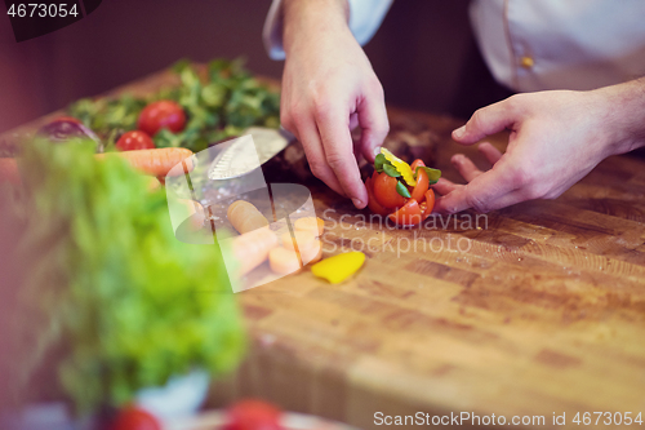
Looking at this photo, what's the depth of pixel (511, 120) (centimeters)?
That's 75.0 cm.
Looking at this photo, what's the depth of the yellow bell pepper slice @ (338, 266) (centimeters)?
That's 68.9 cm.
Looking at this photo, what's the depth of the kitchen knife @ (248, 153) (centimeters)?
That's 86.4 cm.
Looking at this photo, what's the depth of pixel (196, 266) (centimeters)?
That's 53.0 cm.
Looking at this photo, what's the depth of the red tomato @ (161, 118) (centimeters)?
That's 102.7 cm.
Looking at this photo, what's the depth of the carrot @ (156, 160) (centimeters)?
That's 83.5 cm.
